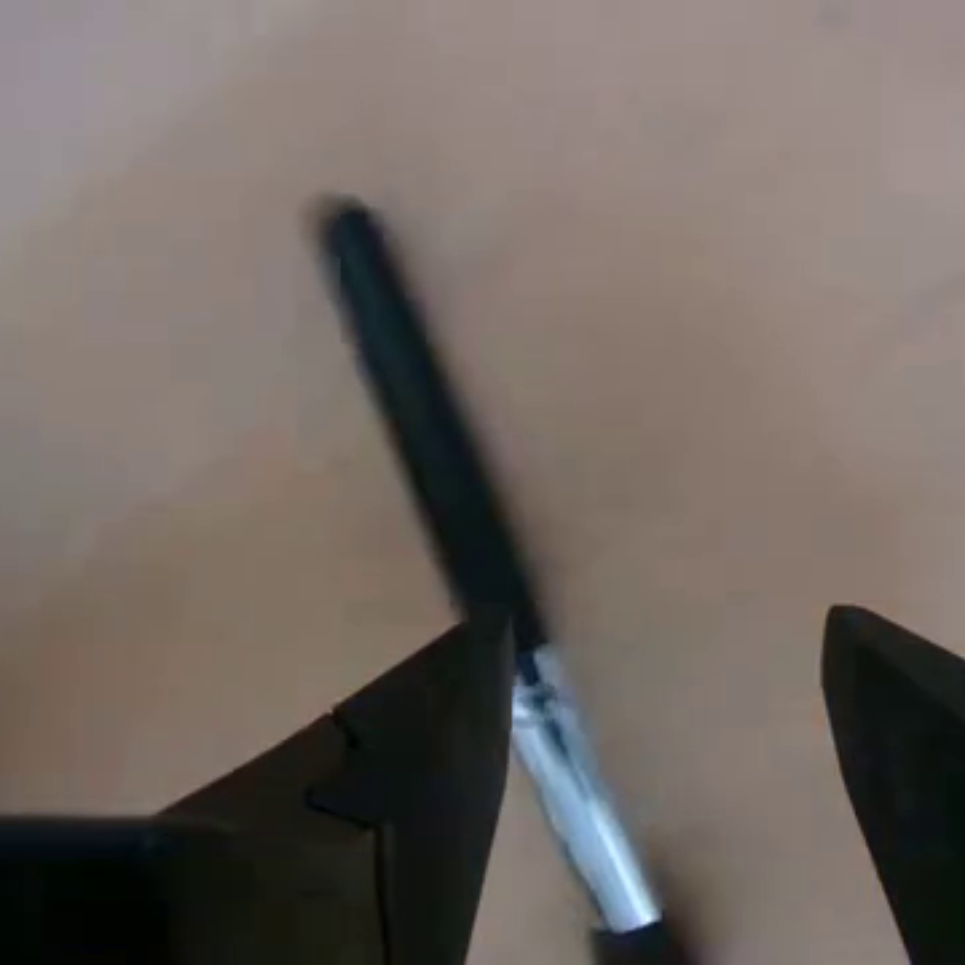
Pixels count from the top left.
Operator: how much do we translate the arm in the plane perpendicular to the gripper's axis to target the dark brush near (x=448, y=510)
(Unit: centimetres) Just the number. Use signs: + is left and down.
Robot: [+2.9, -0.2]
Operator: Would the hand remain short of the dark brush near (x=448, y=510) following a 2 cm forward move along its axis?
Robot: yes
